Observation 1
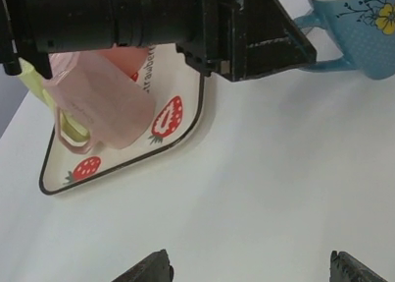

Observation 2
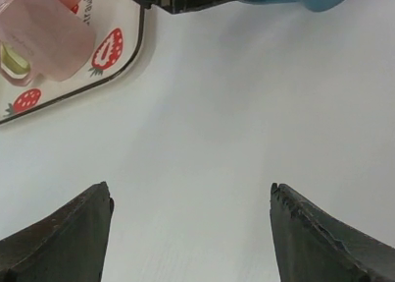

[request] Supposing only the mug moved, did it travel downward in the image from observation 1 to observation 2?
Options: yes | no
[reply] no
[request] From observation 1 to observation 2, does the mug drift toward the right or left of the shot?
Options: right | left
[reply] left
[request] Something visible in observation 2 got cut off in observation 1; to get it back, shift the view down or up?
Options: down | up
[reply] down
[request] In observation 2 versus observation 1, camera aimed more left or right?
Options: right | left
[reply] right
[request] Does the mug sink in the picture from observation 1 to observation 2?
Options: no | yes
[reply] no
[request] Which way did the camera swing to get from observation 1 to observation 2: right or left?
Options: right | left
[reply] right
